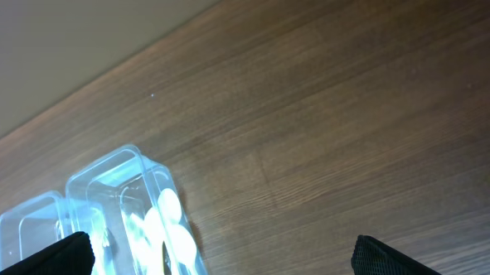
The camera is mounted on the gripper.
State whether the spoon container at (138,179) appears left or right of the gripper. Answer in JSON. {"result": "left"}
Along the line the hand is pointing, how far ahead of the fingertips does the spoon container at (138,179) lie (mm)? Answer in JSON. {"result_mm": 325}
